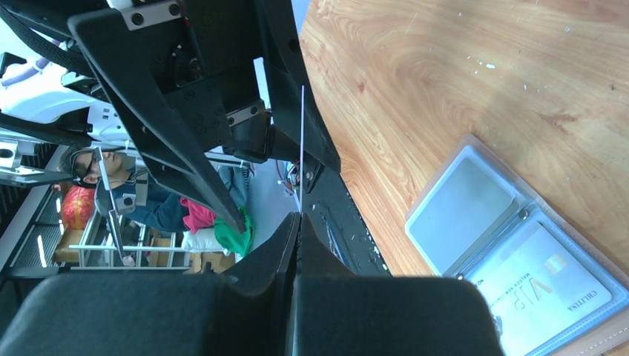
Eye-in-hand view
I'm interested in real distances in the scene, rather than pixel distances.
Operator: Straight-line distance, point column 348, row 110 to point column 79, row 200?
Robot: Approx. 439.1 cm
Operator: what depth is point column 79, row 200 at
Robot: Approx. 379.2 cm
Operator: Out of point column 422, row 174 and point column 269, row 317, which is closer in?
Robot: Point column 269, row 317
